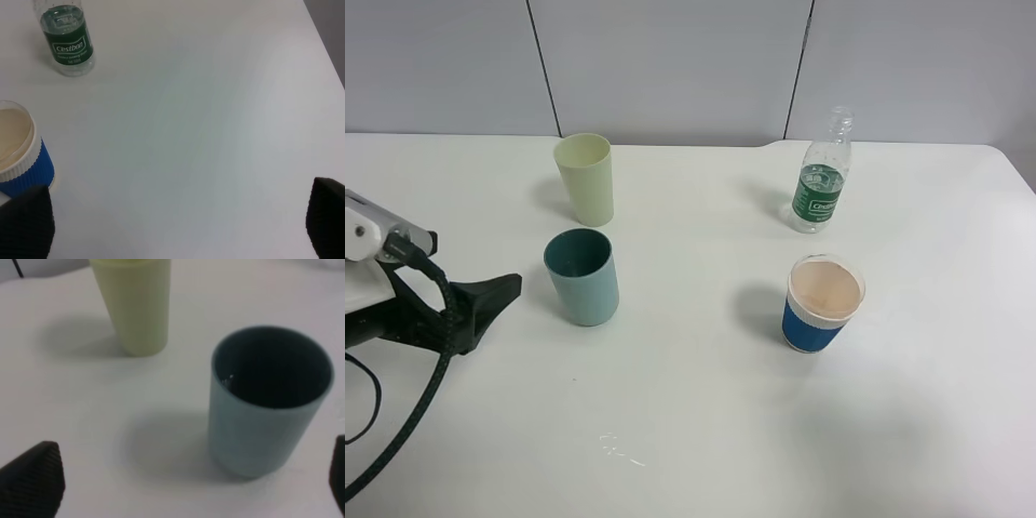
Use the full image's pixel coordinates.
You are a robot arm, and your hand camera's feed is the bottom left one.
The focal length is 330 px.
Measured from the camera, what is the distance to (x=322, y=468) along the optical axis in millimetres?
295

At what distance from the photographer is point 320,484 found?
0.935 ft

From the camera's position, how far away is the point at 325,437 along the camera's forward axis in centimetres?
31.6

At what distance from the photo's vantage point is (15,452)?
311 millimetres

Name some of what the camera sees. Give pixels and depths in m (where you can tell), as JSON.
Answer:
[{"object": "teal cup", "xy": [269, 399]}, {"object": "pale green cup", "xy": [134, 305], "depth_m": 0.327}]

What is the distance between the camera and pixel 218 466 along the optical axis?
29.8cm

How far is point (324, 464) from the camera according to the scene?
0.978ft
